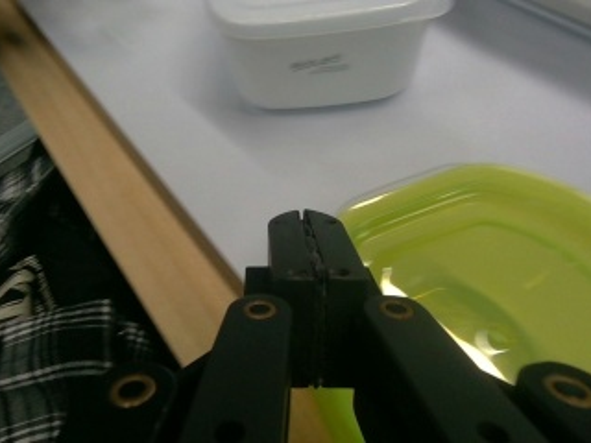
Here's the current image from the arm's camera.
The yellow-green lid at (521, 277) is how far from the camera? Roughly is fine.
18cm
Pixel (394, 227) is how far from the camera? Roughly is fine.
19cm
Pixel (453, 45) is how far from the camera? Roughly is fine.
25cm
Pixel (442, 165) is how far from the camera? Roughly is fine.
21cm
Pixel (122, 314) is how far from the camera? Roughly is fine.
23cm
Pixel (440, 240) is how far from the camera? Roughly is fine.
19cm
